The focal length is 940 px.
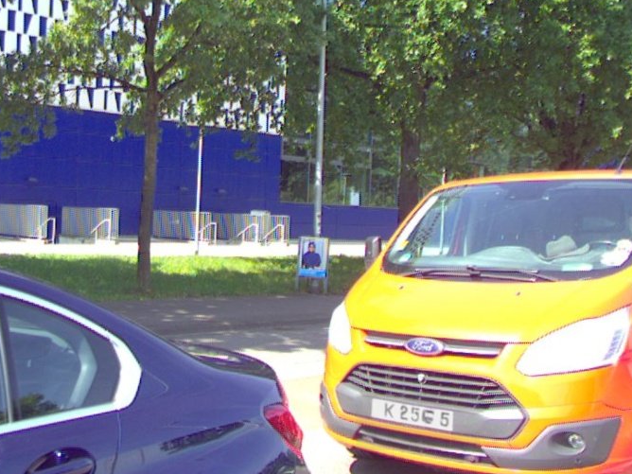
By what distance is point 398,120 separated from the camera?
2572cm

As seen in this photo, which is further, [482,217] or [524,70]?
[524,70]

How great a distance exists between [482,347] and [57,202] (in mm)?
30474

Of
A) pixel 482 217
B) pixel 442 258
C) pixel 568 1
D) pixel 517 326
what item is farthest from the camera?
pixel 568 1

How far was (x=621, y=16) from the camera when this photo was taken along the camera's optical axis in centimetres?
2430

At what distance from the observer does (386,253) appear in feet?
22.0

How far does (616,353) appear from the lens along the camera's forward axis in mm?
5396

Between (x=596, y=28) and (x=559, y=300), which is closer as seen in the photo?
(x=559, y=300)

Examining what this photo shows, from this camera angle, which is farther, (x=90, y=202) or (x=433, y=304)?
(x=90, y=202)

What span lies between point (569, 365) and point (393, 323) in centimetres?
93

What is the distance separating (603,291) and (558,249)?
696 mm

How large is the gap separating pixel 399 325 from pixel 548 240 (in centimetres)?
211

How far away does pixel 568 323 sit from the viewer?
5.33 m

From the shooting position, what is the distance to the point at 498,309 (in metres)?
5.47

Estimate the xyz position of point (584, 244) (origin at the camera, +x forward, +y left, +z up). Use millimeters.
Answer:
(6161, -1529, -39)

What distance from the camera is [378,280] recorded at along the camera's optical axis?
620cm

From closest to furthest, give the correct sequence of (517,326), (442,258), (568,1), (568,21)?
(517,326)
(442,258)
(568,21)
(568,1)

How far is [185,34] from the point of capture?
18237mm

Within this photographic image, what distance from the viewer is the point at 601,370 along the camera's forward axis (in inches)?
207

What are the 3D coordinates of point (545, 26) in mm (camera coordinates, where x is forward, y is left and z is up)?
(24263, -5208, 4822)

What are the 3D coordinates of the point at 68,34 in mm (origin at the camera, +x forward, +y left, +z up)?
(19932, 5343, 4282)

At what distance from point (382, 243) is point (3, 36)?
28.0 meters

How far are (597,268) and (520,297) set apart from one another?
1.70 feet
